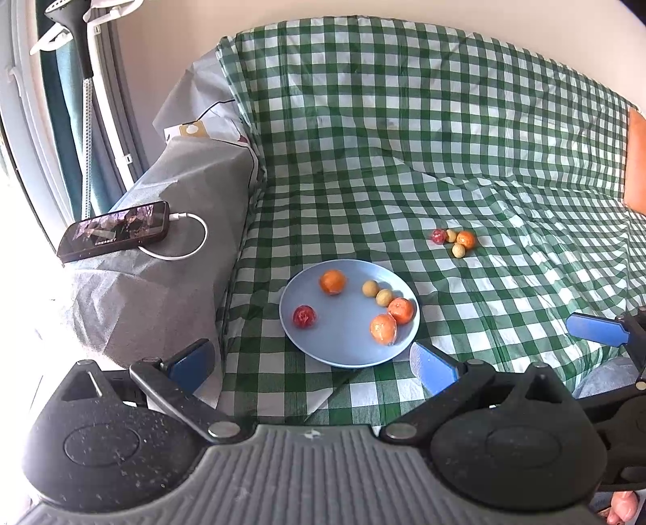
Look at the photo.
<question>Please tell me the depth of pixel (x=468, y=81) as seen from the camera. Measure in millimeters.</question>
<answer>The camera is 605 millimeters from pixel (x=468, y=81).</answer>
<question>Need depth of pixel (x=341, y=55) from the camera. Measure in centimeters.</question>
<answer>58.8 centimeters, roughly.</answer>
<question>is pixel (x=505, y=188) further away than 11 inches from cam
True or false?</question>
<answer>true</answer>
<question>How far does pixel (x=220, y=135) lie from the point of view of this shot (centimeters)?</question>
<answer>Around 60.0 centimeters.</answer>
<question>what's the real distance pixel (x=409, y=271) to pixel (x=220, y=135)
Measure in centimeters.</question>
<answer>The distance is about 49.0 centimeters.</answer>
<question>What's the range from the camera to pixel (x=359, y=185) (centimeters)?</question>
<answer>Approximately 69.3 centimeters.</answer>
